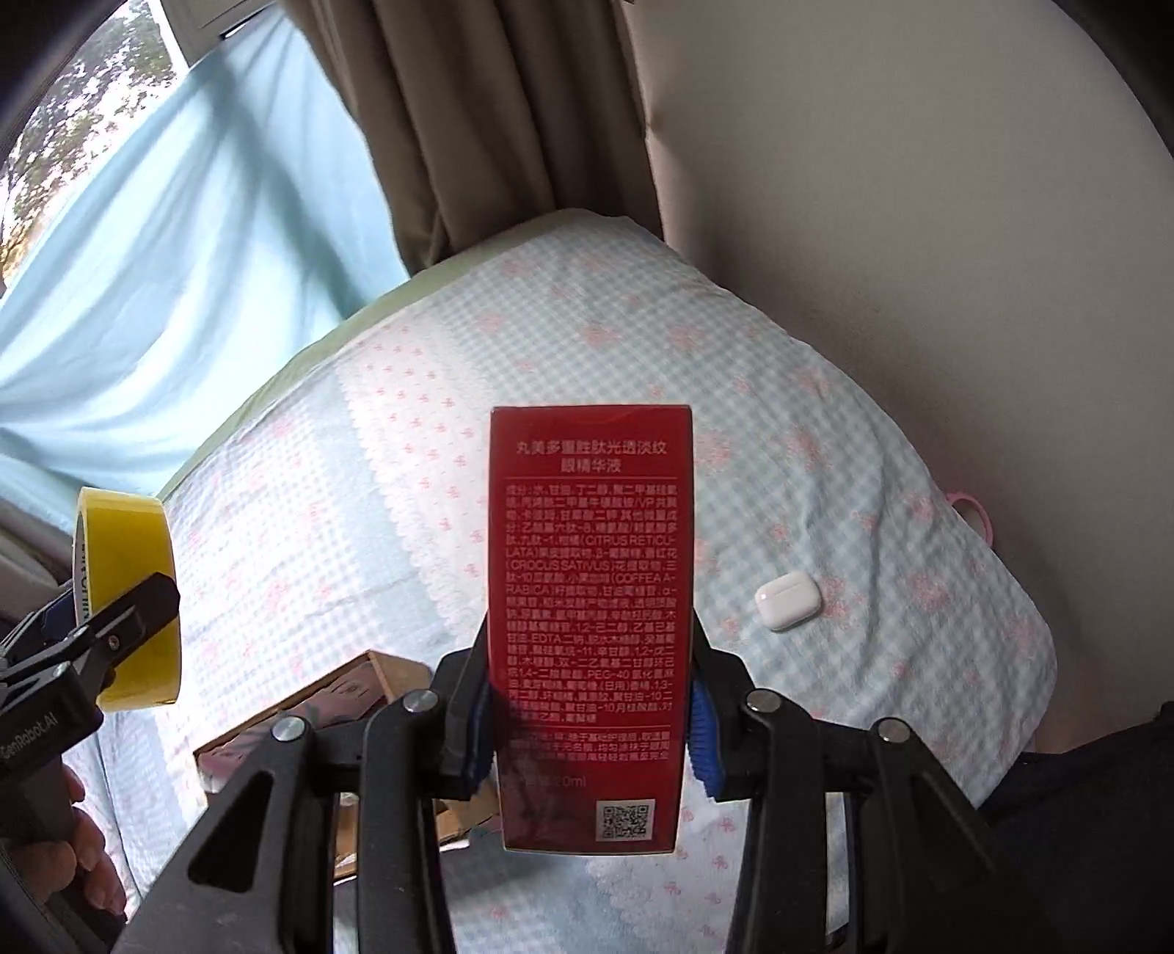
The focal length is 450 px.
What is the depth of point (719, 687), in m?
0.082
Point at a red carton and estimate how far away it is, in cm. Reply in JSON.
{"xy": [588, 488], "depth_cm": 9.0}
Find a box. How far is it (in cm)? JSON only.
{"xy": [365, 680], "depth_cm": 36.1}
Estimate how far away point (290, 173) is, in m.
0.536
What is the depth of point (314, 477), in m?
0.537
